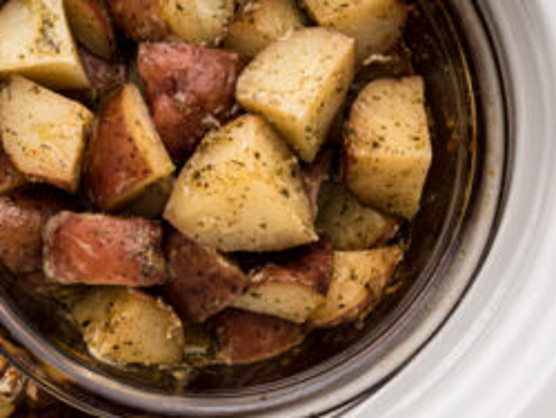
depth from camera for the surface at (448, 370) 52.5 cm
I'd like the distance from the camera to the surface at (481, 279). 53.3 cm
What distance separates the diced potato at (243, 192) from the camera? 49.5 cm
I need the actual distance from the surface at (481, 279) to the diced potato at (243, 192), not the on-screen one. 8.7 cm
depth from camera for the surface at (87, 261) 49.8 cm
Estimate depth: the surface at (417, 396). 52.6 cm
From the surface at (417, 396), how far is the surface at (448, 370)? 1.2 cm
